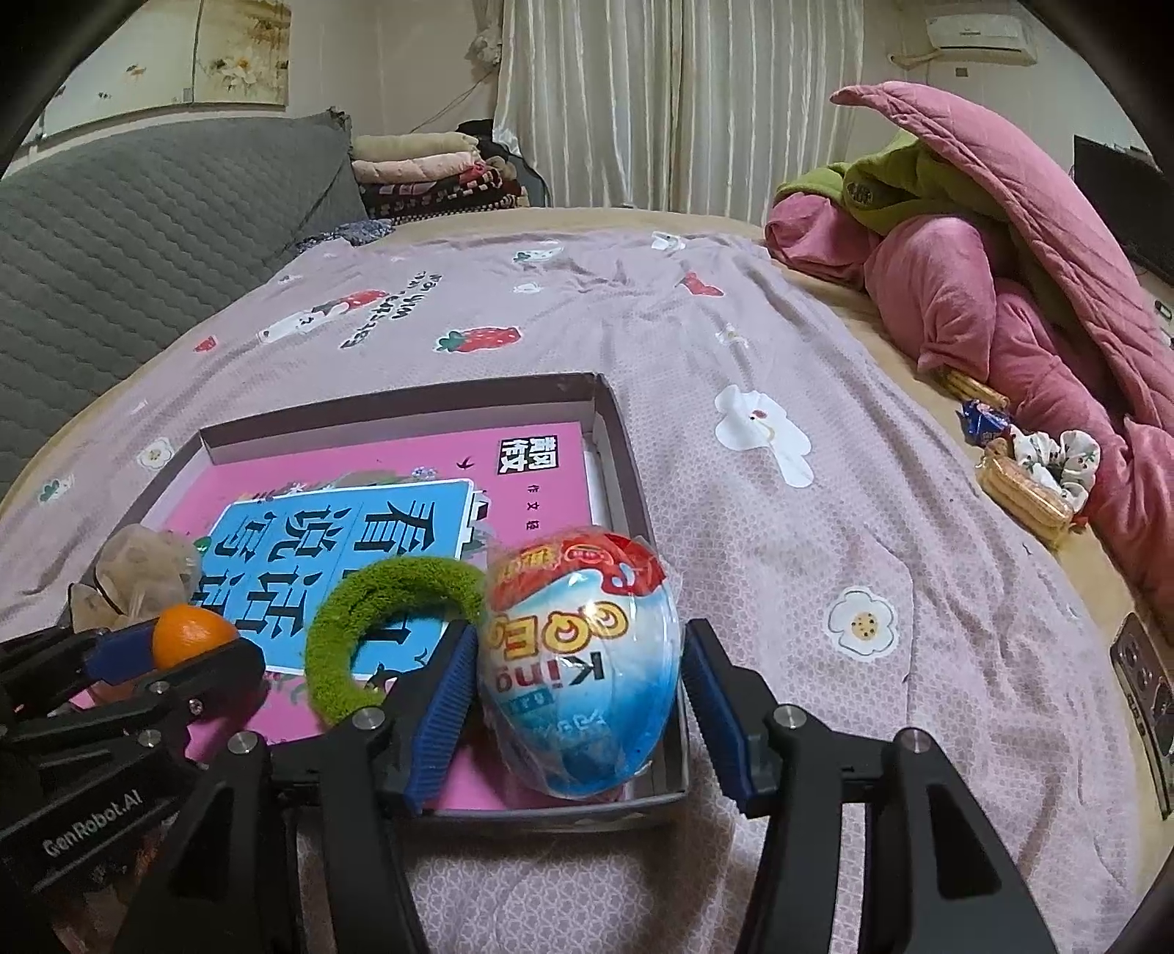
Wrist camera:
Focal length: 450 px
The segment joining the toy egg seen at (580, 634) and the mauve strawberry-print bedspread seen at (833, 534) has a length of 16.3cm.
The toy egg is approximately 4.6cm in width.
The toy egg has a depth from the camera of 9.2cm.
